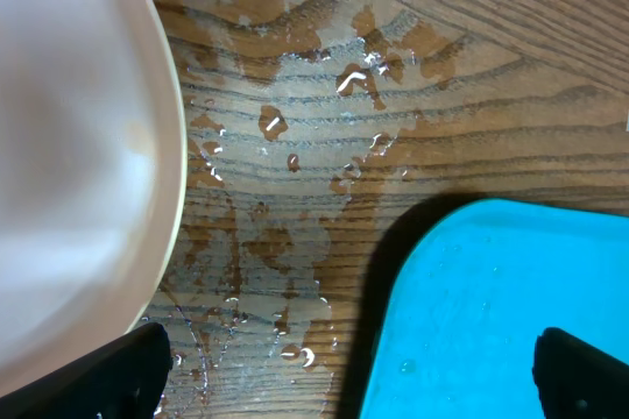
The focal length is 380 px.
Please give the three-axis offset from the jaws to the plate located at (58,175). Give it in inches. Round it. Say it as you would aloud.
Left four inches, up one inch and forward two inches
